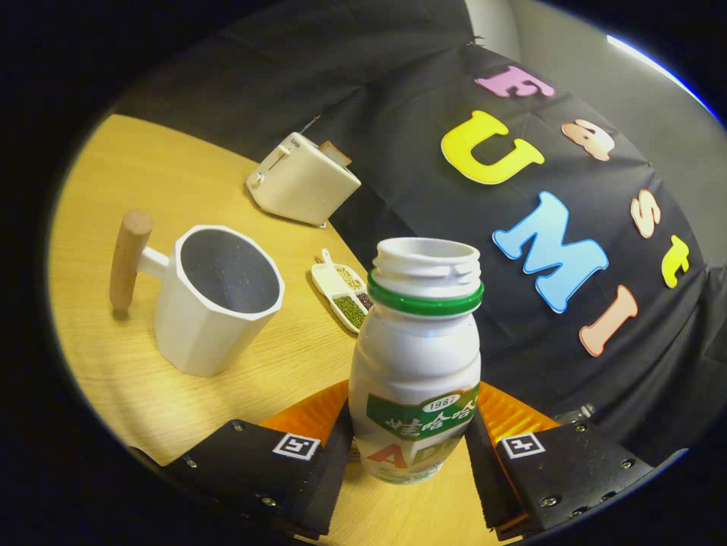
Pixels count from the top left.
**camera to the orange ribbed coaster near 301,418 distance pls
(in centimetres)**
9

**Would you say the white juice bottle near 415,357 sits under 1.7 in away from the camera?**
No

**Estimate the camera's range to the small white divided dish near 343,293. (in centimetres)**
42

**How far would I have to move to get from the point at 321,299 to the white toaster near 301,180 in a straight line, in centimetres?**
27

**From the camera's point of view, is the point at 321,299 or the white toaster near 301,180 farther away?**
white toaster near 301,180

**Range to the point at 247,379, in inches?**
7

